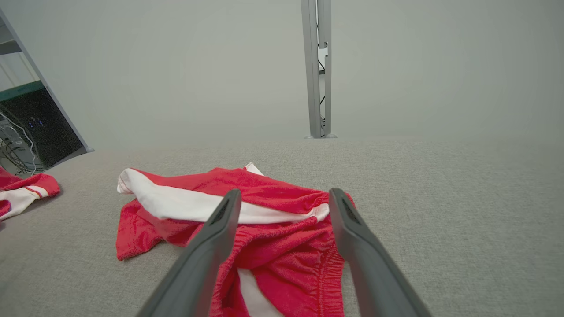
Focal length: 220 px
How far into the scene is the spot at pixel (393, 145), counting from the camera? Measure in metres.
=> That's 0.359 m.
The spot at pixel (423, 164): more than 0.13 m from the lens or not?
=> yes
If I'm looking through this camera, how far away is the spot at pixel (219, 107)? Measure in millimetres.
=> 727 mm.
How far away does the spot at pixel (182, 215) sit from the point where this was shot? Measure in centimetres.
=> It's roughly 17.8 cm from the lens.
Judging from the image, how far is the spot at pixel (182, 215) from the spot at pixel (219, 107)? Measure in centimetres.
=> My estimate is 62.0 cm.
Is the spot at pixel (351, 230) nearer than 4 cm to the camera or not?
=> no
